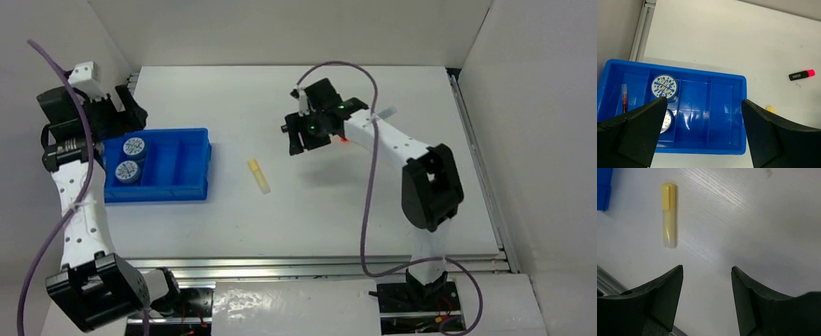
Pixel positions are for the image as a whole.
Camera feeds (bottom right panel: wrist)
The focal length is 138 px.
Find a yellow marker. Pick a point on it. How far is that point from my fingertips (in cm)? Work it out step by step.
Where the fingertips would meet: at (706, 268), depth ≈ 14.9 cm
Yellow marker: at (669, 215), depth ≈ 24.8 cm
Forward = object depth - fingertip depth = 24.8 - 14.9 = 9.9 cm
Right of the fingertips ≈ -7.1 cm
Down from the fingertips ≈ -8.4 cm
Straight-line distance = sqrt(forward^2 + right^2 + down^2) = sqrt(9.9^2 + (-7.1)^2 + (-8.4)^2) = 14.8 cm
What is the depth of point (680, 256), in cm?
28.0
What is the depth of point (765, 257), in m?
0.230
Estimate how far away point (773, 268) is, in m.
0.231
